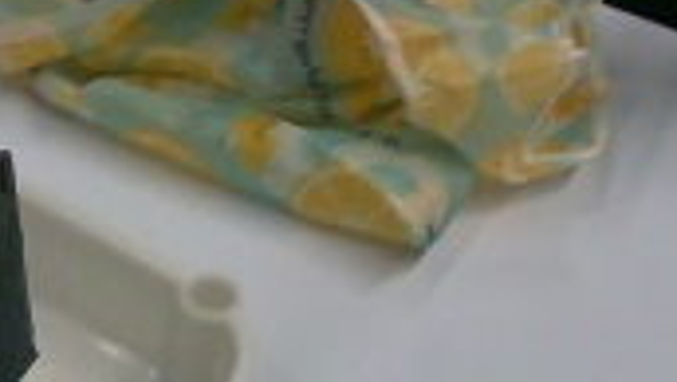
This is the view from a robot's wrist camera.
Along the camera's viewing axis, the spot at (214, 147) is 12 inches out.
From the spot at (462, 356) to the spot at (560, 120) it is 6 inches.
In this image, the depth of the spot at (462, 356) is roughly 11 inches.
